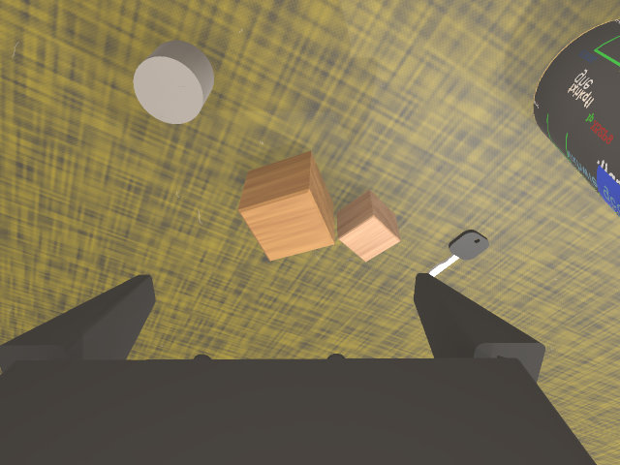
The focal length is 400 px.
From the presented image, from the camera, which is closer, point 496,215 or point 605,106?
point 605,106

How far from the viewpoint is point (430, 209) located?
271mm

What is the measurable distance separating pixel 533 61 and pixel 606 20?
34mm

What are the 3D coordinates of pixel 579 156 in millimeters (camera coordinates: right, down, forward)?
(122, -34, 178)

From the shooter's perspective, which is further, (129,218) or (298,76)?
(129,218)

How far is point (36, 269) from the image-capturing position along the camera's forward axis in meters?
0.321

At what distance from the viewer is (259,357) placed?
399 mm

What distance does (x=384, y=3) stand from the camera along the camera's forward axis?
0.624 feet

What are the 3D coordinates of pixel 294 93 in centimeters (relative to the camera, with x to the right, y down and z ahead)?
(-0.9, -7.8, 22.0)

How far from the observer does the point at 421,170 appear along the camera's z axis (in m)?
0.251

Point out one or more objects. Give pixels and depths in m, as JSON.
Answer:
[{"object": "key", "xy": [462, 249], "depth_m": 0.290}, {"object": "cube", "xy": [367, 226], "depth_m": 0.245}, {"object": "block", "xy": [288, 207], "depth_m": 0.219}, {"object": "cylinder", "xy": [173, 81], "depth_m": 0.191}]

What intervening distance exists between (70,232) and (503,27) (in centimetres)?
30.8

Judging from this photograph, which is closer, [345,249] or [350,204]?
[350,204]

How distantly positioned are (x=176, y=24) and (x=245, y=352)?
29.6cm

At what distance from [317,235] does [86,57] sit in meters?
0.157

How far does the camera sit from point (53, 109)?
0.756ft

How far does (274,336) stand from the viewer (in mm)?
374

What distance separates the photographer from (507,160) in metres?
0.244
